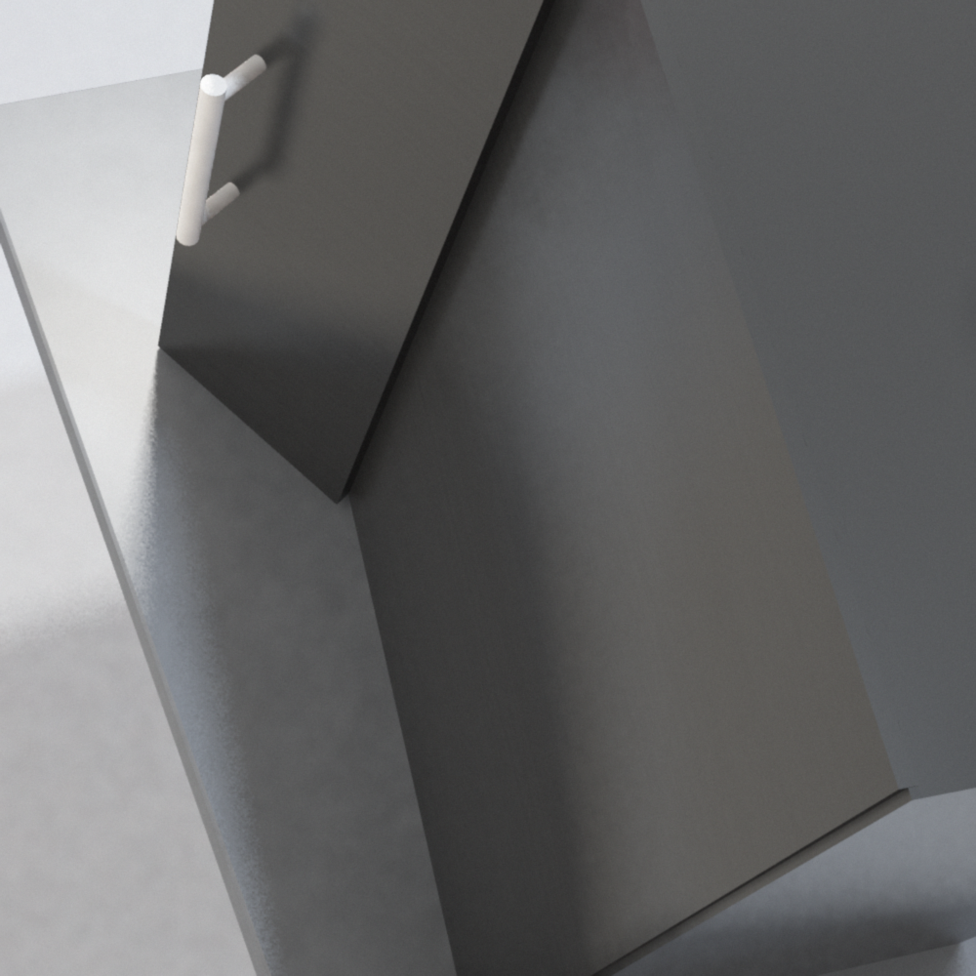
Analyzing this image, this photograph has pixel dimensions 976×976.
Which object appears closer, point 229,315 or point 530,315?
point 530,315

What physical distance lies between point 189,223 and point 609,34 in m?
0.295

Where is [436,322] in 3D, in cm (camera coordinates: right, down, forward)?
(-2.4, -7.6, 82.6)

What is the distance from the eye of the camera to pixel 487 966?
34.26 inches

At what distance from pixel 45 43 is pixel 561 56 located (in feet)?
4.935

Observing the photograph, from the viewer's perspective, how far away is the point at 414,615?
921 millimetres

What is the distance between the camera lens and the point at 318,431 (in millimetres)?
971

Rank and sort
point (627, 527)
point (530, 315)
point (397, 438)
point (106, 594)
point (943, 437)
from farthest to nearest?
point (106, 594) → point (397, 438) → point (530, 315) → point (627, 527) → point (943, 437)

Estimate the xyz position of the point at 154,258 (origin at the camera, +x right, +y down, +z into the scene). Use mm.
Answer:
(-197, -136, 1059)

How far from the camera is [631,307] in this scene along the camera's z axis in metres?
0.612

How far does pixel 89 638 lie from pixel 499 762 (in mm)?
1004

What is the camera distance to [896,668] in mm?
497

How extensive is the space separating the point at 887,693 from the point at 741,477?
8.8cm

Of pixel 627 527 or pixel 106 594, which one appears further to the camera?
pixel 106 594

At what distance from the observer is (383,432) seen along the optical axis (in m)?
0.938

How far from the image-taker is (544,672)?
74.2 cm

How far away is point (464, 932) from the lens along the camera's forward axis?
0.903 metres

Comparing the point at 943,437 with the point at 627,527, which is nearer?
the point at 943,437

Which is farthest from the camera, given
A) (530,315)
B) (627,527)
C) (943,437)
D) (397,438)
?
(397,438)

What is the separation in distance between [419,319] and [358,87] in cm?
13.7

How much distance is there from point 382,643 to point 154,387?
0.197m

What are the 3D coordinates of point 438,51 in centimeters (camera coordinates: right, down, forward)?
(-1.9, -16.8, 68.9)

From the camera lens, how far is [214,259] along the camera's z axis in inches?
36.14
